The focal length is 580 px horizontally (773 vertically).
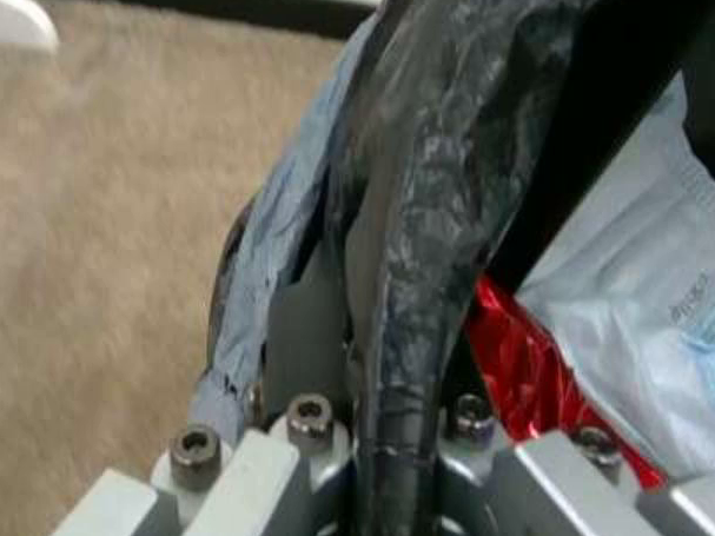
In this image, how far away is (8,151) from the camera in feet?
2.076

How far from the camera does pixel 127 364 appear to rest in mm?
508

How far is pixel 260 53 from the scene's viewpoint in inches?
32.64

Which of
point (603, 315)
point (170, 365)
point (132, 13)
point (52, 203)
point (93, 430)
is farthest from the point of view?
point (132, 13)

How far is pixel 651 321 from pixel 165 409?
394 millimetres

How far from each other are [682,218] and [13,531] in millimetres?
454

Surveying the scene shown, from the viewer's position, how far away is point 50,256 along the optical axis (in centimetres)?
55.9

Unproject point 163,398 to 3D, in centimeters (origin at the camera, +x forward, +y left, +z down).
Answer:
(49.5, 17.3, 8.7)

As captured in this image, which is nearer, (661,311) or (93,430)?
(661,311)

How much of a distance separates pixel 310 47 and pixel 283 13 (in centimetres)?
5.7

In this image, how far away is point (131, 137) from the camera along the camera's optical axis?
68.3 cm

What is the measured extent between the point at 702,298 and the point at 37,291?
1.766ft

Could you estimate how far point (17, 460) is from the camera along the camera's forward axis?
1.442 ft

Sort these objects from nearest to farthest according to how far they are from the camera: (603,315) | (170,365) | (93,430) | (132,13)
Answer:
(603,315) → (93,430) → (170,365) → (132,13)

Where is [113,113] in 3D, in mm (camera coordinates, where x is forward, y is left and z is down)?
(700, 309, -147)

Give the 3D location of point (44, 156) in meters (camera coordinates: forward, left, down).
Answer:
(0.638, 0.366, -0.099)

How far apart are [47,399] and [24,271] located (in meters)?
0.125

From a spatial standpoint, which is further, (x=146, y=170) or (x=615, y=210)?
(x=146, y=170)

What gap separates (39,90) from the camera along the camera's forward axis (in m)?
0.702

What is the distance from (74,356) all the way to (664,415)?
47.0 centimetres

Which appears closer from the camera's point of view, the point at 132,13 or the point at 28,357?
the point at 28,357

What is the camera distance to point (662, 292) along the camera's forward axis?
0.221 metres

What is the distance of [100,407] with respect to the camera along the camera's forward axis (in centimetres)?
47.9
